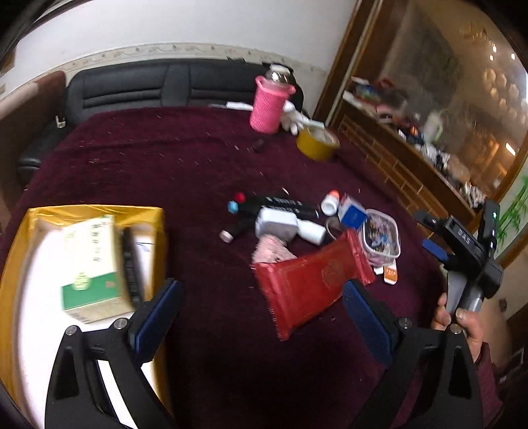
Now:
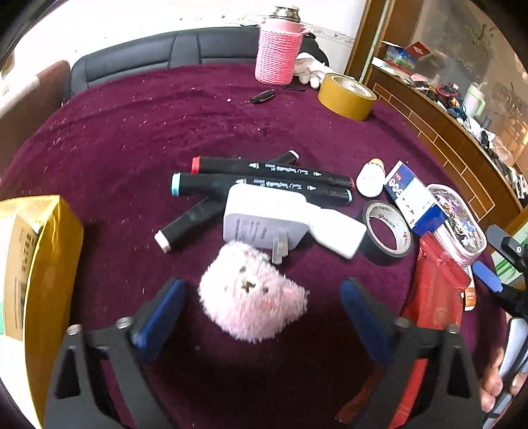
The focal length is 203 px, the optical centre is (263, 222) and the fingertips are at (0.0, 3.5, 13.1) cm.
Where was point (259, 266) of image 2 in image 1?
[280, 246]
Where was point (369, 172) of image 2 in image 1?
[328, 200]
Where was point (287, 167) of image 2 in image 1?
[284, 199]
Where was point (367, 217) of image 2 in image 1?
[327, 226]
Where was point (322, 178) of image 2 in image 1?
[302, 205]
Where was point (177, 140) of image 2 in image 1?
[212, 178]
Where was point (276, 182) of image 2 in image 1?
[279, 207]
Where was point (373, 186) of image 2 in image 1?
[331, 209]
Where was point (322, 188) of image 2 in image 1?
[302, 210]
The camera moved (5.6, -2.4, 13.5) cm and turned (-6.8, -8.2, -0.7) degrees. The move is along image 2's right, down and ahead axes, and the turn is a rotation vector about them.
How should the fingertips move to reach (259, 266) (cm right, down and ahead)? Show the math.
Match in image 1: (280, 246)
Lens distortion: small
With the camera's turn undone = (280, 246) rotated by (6.8, 8.2, 0.7) degrees = (309, 222)
Parallax in x = 309 - 259 = 50 px
Pixels from centre = 309 - 263 = 46 px
Depth = (focal length × move right - pixels from centre × move ahead) / parallax = (203 × 5.6 - 46 × 13.5) / 50 = (1136.8 - 621) / 50 = 515.8 / 50 = 10.3 cm
Right of the camera = (x - centre x) × depth / focal length = (259 - 263) × 10.3 / 203 = -0.2 cm
Down from the camera = (y - centre y) × depth / focal length = (266 - 222) × 10.3 / 203 = 2.2 cm
From the fingertips = (right, down, depth) - fingertips = (-0.2, 2.2, 10.3) - (0.0, 3.5, 13.1) = (-0.2, -1.3, -2.8) cm
If I closed now, would that point be between the fingertips? no
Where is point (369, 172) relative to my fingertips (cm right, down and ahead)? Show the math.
Match in image 1: (328, 200)
Lens distortion: too large to triangulate
Depth ≈ 17.8 cm
Right of the camera ≈ 10.5 cm
Down from the camera ≈ -4.9 cm
From the fingertips = (right, down, depth) - fingertips = (10.5, -4.9, 17.8) - (0.0, 3.5, 13.1) = (10.5, -8.4, 4.7) cm
If I closed now, would that point be between the fingertips? no
